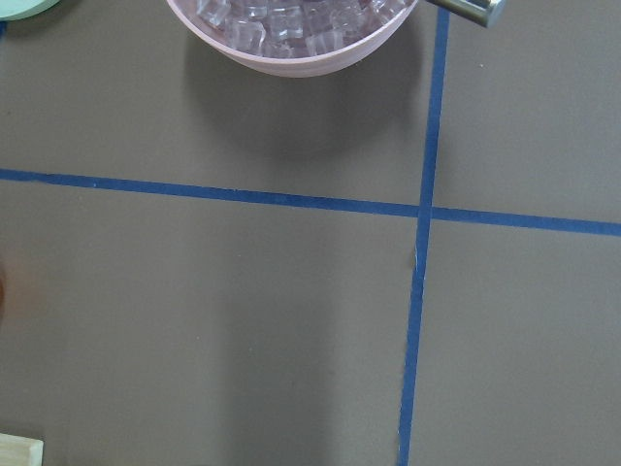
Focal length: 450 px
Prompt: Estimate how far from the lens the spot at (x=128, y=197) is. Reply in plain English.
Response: Somewhere near 40 cm.

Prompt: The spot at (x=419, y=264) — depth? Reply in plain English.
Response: Looks like 37 cm.

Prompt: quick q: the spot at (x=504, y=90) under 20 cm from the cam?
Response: no

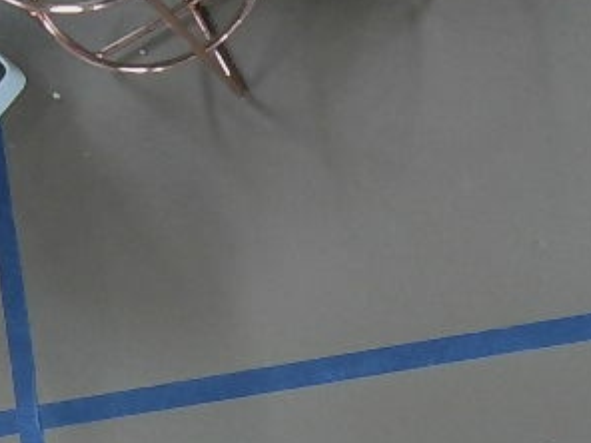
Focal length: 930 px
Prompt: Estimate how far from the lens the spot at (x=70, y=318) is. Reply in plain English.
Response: Somewhere near 37 cm.

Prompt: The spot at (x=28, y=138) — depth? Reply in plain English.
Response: Looks like 38 cm.

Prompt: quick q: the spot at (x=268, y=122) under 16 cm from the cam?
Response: no

